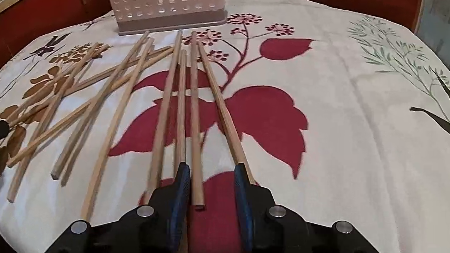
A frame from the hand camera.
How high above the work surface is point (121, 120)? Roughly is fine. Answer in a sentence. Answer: Point (121, 120) is 0 millimetres above the work surface.
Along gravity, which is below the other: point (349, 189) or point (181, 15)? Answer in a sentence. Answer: The one that's lower is point (349, 189).
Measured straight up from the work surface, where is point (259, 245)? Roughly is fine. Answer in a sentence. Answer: Point (259, 245) is 45 millimetres above the work surface.
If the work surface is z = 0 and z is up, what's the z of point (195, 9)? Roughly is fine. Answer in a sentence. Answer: Measured up from the work surface, point (195, 9) is at 28 millimetres.
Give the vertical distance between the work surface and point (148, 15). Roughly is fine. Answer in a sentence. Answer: Relative to the work surface, the height of point (148, 15) is 27 millimetres.
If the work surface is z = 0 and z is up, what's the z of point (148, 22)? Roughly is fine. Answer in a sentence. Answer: Measured up from the work surface, point (148, 22) is at 16 millimetres.
